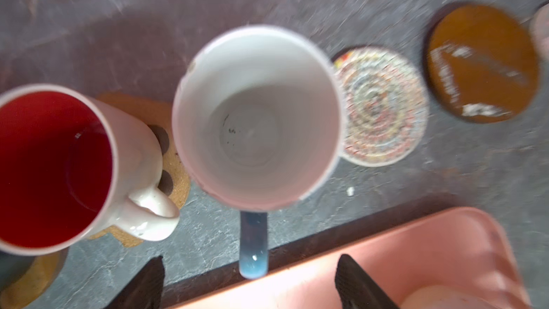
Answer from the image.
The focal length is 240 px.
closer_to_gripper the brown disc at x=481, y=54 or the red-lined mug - The red-lined mug.
